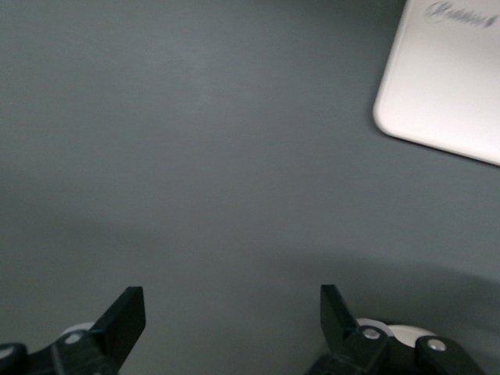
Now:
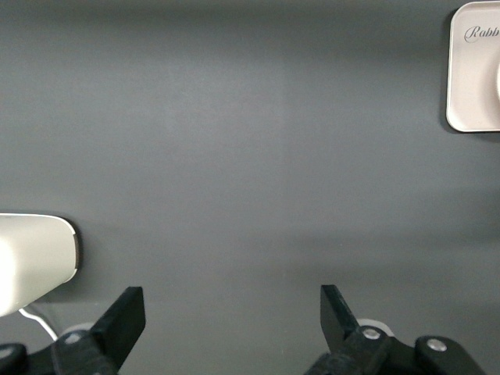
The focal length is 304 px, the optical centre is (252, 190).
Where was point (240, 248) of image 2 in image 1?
[77, 201]
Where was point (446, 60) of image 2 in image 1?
[395, 37]
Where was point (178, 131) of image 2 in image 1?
[36, 31]
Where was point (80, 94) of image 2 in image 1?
out of view
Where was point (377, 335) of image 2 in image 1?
on the gripper
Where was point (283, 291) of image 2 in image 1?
[117, 273]
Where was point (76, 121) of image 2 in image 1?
out of view
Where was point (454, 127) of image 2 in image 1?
[381, 127]
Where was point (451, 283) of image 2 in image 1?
hidden
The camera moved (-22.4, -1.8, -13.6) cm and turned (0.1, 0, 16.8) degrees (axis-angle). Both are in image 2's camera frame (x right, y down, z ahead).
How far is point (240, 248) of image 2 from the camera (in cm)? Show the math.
Same point in image 1: (77, 201)
Lens distortion: small
Corrected for the turn = (77, 201) rotated by (-0.1, 0, -16.8) degrees = (88, 252)
Disparity in x = 88 − 240 = -152 px
Pixels from centre = 88 − 252 = -164 px
Depth = (focal length × move right − pixels from centre × move ahead) / disparity = (304 × (-22.4) − (-164) × (-13.6)) / (-152) = (-6809.6 − 2230.4) / (-152) = -9040 / (-152) = 59.5 cm
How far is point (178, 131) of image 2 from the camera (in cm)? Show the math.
Same point in image 1: (36, 31)
Lens distortion: small
Corrected for the turn = (36, 31) rotated by (-0.1, 0, -16.8) degrees = (0, 101)
Disparity in x = 0 − 178 = -178 px
Pixels from centre = 0 − 252 = -252 px
Depth = (focal length × move right − pixels from centre × move ahead) / disparity = (304 × (-22.4) − (-252) × (-13.6)) / (-178) = (-6809.6 − 3427.2) / (-178) = -10236.8 / (-178) = 57.5 cm
